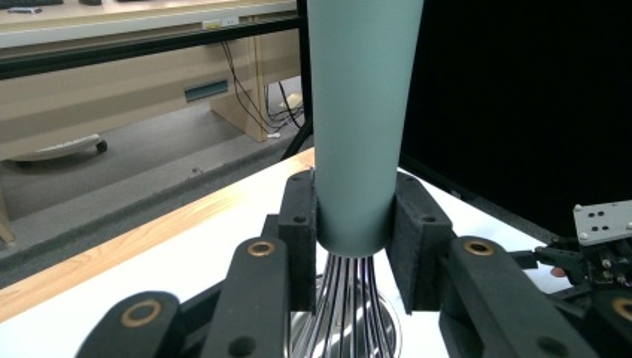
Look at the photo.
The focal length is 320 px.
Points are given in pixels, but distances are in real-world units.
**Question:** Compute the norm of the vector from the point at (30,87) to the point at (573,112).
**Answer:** approximately 166.7 cm

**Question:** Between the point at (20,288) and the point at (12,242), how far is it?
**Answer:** approximately 118.0 cm

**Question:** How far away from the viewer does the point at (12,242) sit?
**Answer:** approximately 127.1 cm

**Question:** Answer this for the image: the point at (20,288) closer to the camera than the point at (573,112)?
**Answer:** yes

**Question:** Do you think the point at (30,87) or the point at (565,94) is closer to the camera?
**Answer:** the point at (565,94)

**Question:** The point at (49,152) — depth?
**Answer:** approximately 160.7 cm

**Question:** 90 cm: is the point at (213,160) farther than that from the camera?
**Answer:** yes

